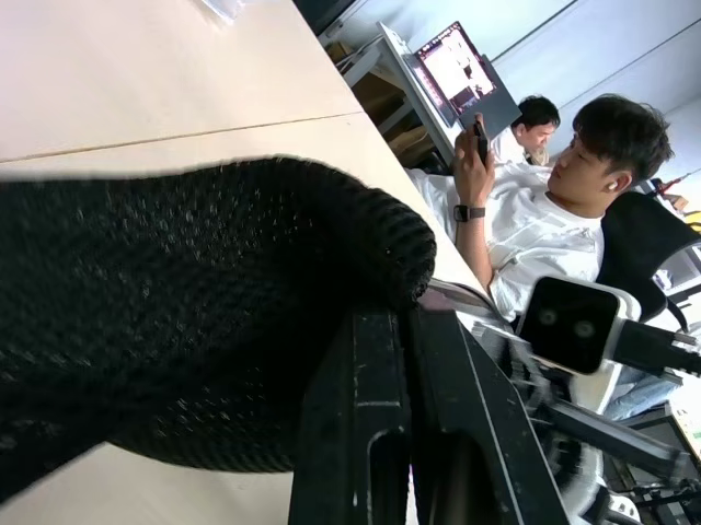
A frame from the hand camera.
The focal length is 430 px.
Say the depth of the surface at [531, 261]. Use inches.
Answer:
37.7 in.
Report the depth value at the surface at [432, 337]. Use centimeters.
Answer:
7.3 cm.
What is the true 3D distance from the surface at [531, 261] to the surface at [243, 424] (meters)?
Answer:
0.958 m.
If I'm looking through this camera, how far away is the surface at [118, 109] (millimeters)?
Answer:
269 mm.
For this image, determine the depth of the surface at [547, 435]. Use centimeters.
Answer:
16.4 cm.
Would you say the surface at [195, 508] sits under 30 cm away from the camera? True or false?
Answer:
True.
